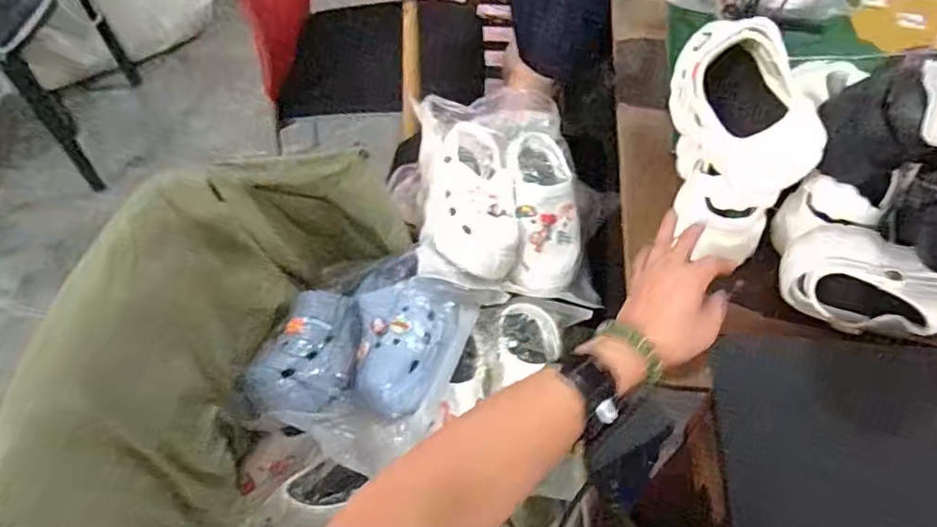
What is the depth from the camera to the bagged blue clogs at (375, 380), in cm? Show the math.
Opposite edges: (414, 254), (324, 456)
True span parallel to the image plane ≈ 29.0 cm
Span in the image = √((414 - 324)² + (456 - 254)²) = 221 px
Focal length ≈ 570 px
Distance from the camera = focal length × true span / span in the image = 570 × 29.0 / 221 = 74.8 cm
